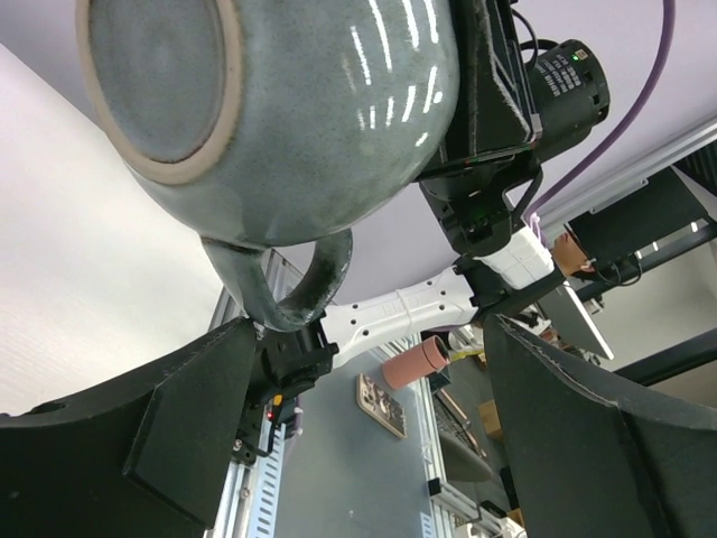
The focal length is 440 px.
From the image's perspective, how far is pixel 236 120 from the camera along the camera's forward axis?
0.082 meters

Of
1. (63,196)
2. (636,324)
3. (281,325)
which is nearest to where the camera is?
(281,325)

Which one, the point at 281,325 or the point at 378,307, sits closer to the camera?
the point at 281,325

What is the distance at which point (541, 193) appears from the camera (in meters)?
0.779

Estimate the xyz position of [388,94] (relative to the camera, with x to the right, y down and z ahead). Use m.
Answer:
(0.005, -0.037, 0.091)

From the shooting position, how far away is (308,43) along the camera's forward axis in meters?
0.080

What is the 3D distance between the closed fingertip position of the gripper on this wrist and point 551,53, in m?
0.224

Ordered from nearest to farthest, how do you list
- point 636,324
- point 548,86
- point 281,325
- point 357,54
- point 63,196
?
1. point 357,54
2. point 281,325
3. point 548,86
4. point 63,196
5. point 636,324

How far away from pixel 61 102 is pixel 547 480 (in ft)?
2.283

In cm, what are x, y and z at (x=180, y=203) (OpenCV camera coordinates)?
(-4.2, -1.5, 9.9)

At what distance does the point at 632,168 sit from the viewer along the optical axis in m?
0.751

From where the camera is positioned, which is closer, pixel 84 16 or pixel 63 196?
pixel 84 16

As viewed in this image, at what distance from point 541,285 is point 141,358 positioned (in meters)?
0.465

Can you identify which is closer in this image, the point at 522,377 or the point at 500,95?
the point at 522,377

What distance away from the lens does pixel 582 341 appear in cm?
99.8

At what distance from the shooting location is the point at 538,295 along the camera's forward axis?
52.5 centimetres

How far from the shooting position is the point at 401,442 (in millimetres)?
848

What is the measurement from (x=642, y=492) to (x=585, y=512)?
0.067ft

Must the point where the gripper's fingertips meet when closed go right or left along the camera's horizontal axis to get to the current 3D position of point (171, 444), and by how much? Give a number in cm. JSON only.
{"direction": "left", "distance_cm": 4.0}

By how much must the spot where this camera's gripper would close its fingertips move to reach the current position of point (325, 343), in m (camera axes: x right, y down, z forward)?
(-0.046, 0.067, 0.361)

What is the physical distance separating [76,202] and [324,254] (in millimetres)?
481

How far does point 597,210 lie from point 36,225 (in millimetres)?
912

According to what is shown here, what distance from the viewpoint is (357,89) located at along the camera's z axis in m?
0.087

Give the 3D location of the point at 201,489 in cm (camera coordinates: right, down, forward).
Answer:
(-3.9, 5.2, 10.4)

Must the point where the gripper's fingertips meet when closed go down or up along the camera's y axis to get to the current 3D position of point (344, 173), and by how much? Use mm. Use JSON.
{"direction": "up", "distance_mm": 40}

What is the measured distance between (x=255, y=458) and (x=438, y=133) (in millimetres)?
513

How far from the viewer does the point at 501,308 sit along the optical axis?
541 mm
